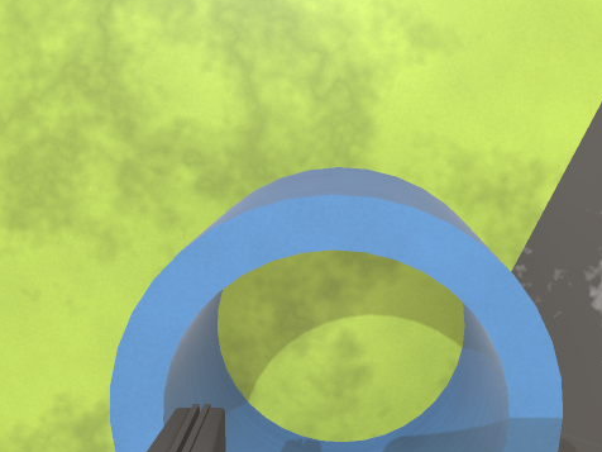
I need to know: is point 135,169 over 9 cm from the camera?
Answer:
Yes.
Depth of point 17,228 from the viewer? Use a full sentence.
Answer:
The range from the camera to point 17,228 is 17.1 cm.
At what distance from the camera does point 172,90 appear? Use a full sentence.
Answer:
Point 172,90 appears at a camera distance of 15.8 cm.
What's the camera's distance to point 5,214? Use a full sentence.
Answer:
The distance between the camera and point 5,214 comes out to 17.1 cm.
